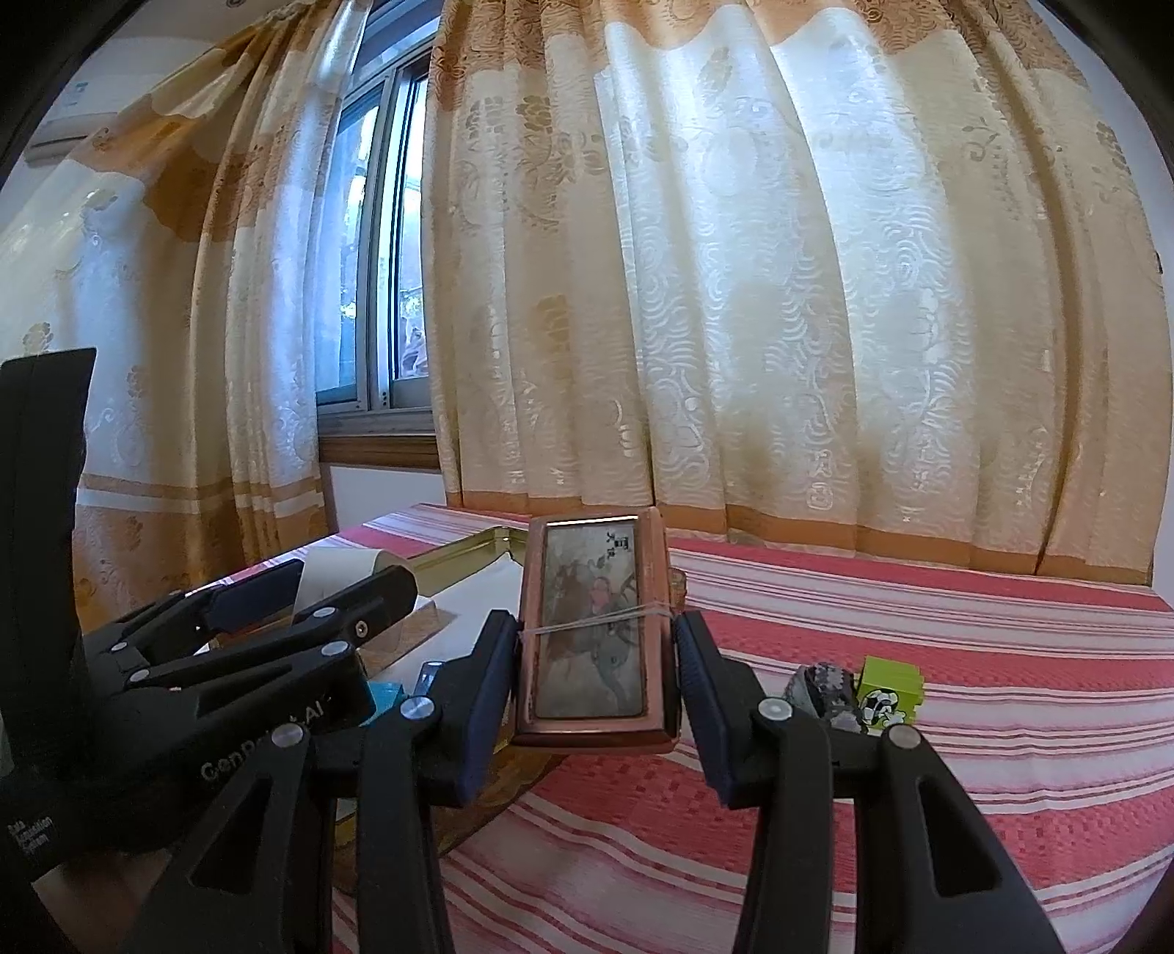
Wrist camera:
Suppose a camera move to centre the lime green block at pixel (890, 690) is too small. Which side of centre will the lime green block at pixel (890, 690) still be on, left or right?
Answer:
right
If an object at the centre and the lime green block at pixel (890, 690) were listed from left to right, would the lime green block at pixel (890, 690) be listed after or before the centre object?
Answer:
after
